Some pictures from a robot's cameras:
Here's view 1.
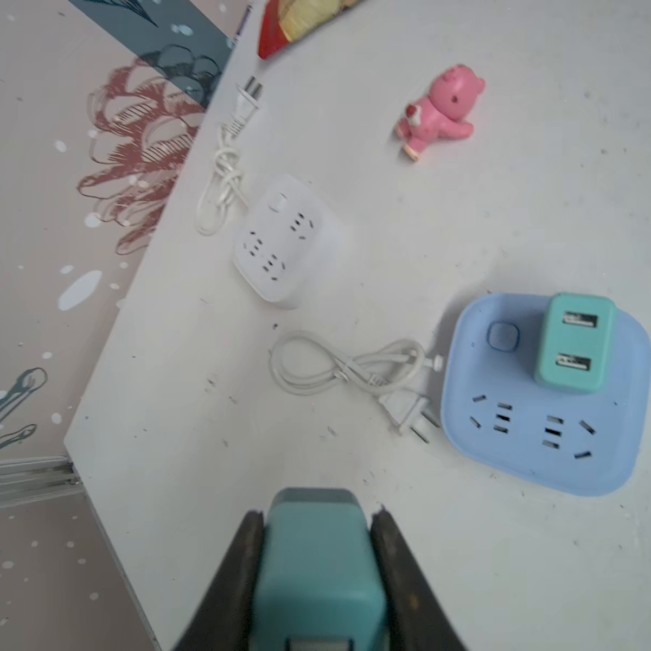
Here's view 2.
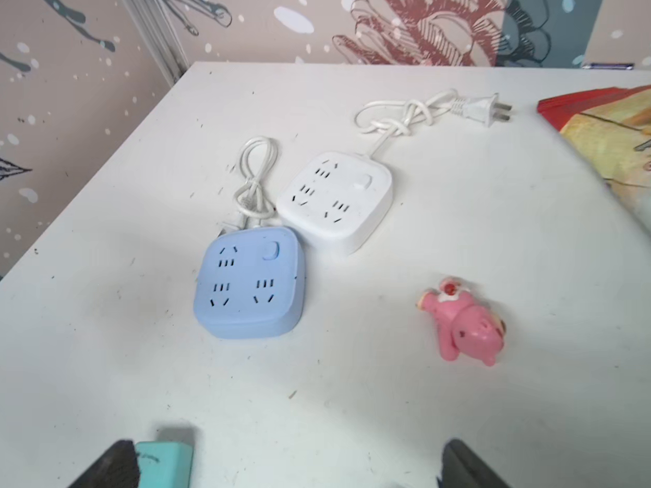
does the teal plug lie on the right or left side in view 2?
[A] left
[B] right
A
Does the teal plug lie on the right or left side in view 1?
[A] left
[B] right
B
